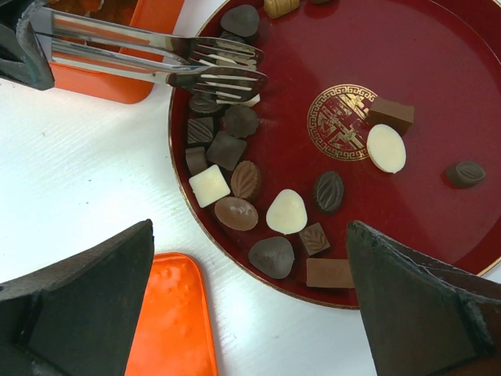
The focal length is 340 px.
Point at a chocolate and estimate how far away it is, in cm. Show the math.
Location: (271, 254)
Edges: (256, 243), (291, 267)
Apparent span = sqrt((291 - 256)**2 + (267 - 243)**2) = 42 px
True span ~ 3.2 cm
Distance from the camera = focal length * true span / apparent span = 340 * 3.2 / 42 = 25.9 cm
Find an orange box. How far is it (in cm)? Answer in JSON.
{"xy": [132, 88], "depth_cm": 29.8}
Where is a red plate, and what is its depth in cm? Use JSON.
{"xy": [441, 55], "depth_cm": 29.5}
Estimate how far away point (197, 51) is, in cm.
24.0
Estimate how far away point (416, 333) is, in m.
0.09
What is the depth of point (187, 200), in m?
0.27
